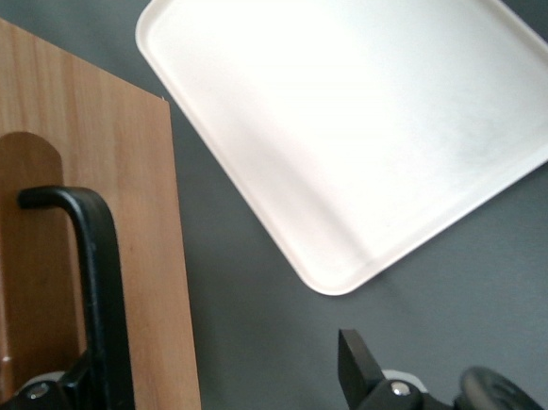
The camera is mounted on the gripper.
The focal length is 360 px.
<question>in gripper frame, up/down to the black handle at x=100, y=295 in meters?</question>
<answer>0.029 up</answer>
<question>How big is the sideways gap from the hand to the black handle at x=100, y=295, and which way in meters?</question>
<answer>0.040 to the left</answer>
